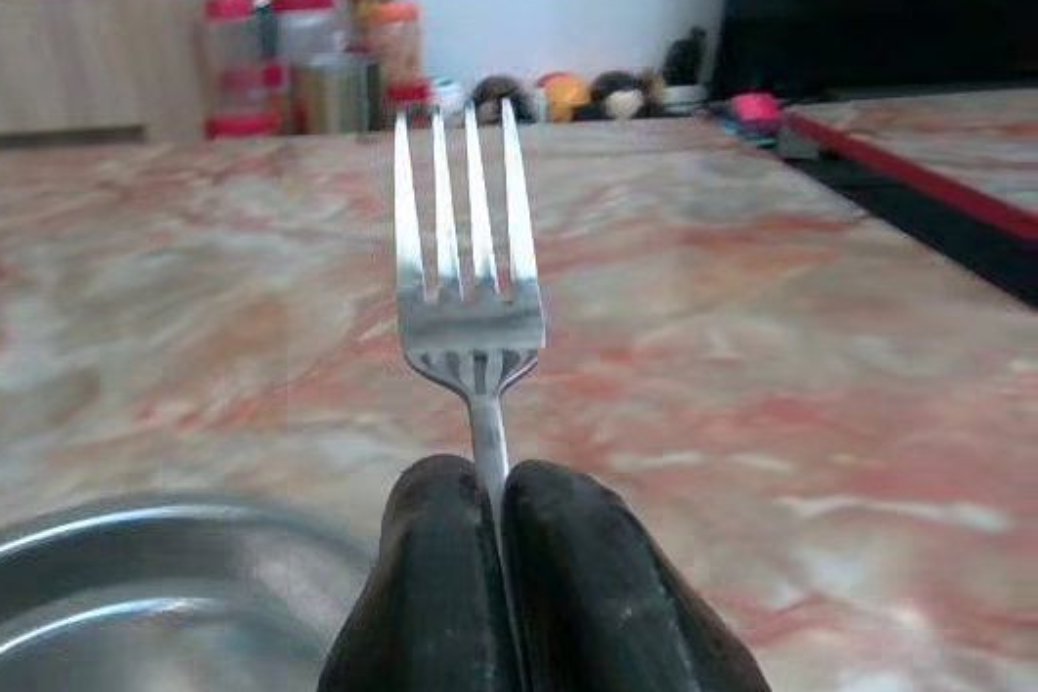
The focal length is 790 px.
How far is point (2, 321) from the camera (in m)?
0.456
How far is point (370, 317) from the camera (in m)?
0.434
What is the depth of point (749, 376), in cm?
36.0
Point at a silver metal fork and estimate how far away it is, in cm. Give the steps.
Position in the image: (475, 339)
Edge pixels: (398, 328), (542, 309)
Apparent size = sqrt((542 - 398)**2 + (328 - 309)**2) = 145 px
True size ~ 2.4 cm
Depth = focal length * true size / apparent size = 790 * 2.4 / 145 = 13.1 cm
